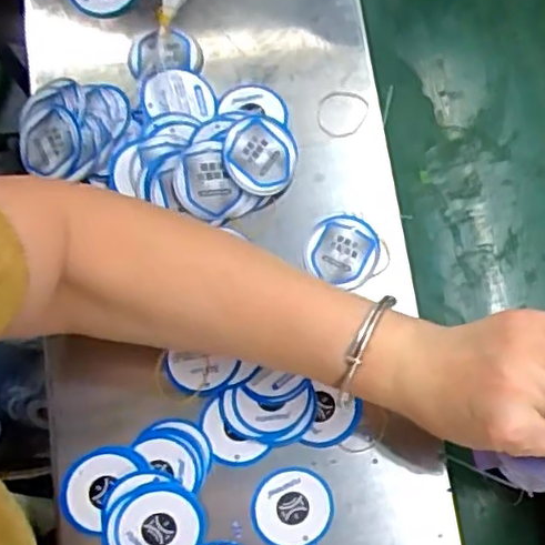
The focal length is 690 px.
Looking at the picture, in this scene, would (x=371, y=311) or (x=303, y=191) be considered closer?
(x=371, y=311)

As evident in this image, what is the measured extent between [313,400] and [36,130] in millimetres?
254

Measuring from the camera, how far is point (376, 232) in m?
0.470

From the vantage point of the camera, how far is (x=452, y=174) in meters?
0.506

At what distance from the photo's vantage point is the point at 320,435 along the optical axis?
16.86 inches

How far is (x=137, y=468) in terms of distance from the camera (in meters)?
0.425

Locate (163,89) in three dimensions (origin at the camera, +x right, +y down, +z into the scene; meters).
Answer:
(-0.067, -0.118, 0.492)

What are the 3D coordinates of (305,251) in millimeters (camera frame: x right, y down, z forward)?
(24, -13, 467)

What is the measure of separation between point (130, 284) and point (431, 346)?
15.6 centimetres

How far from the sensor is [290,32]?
1.730 feet

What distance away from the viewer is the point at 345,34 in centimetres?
51.8

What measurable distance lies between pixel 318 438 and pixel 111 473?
0.400 ft

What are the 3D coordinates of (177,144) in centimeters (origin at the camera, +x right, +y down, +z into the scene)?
(-5.8, -8.1, 48.0)

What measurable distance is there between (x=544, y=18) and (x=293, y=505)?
40.9 cm

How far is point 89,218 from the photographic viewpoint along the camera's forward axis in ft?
1.235

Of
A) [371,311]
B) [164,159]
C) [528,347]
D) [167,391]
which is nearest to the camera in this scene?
[528,347]

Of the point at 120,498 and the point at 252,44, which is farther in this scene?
the point at 252,44

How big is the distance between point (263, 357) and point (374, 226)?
5.47 inches

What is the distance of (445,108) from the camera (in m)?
0.527

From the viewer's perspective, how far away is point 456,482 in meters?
0.436

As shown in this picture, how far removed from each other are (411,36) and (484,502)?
351 mm

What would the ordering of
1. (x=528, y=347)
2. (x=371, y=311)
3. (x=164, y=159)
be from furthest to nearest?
(x=164, y=159), (x=371, y=311), (x=528, y=347)

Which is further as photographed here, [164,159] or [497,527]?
[164,159]
